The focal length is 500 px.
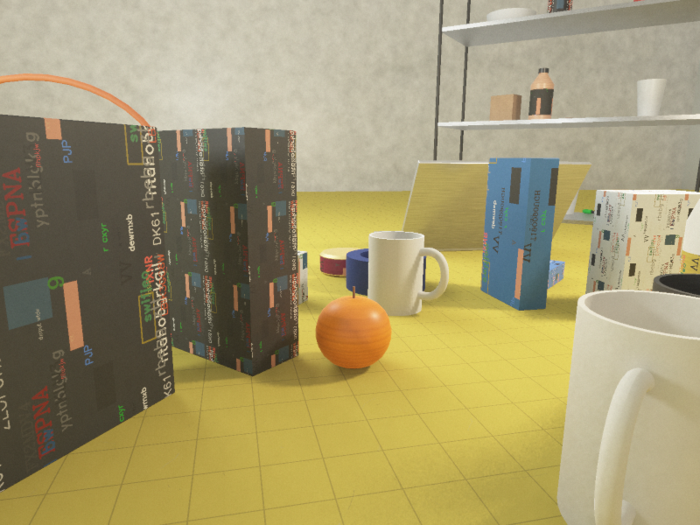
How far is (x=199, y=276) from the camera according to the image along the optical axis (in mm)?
448

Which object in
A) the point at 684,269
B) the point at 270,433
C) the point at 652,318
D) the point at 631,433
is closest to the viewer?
the point at 631,433

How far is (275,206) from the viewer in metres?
0.422

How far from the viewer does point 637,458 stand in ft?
0.722

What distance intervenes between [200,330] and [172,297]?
0.154ft

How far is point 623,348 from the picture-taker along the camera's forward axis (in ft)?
0.716

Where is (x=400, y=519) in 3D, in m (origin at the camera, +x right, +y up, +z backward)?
(0.026, -0.134, -0.259)

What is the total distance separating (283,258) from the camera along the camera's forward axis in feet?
1.440

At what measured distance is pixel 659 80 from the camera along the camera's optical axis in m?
1.411

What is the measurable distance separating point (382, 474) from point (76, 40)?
278.8 cm

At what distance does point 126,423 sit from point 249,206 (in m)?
0.183

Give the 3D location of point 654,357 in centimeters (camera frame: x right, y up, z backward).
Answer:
(12.8, -4.0, -21.0)

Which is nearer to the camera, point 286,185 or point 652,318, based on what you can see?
point 652,318

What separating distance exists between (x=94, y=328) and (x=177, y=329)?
162 millimetres

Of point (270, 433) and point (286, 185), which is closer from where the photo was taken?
point (270, 433)

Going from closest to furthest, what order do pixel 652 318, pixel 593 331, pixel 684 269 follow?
pixel 593 331
pixel 652 318
pixel 684 269

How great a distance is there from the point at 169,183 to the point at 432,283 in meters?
0.433

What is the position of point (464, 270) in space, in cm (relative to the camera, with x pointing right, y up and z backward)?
(19.4, -1.4, -84.2)

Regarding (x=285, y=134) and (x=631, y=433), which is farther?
(x=285, y=134)

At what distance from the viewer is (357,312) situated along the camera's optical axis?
42.1 centimetres

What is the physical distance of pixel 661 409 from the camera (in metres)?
0.211

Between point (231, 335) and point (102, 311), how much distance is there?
0.126m

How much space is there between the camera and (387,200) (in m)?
2.244
